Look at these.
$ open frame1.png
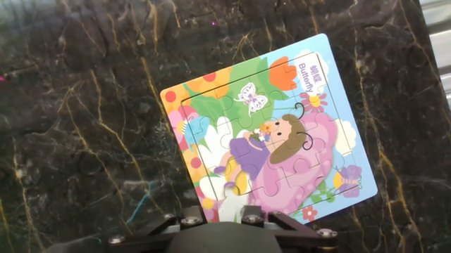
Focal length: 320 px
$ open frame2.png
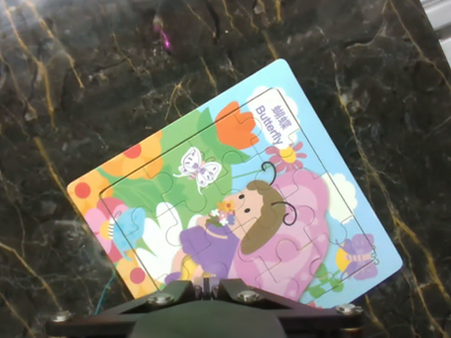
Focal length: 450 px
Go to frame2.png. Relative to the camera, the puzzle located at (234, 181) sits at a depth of 0.264m.
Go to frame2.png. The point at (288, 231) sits 0.269m from the camera.
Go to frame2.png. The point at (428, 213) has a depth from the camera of 0.283m.
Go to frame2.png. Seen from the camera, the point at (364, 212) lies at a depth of 0.275m.
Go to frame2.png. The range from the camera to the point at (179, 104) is 0.262m.
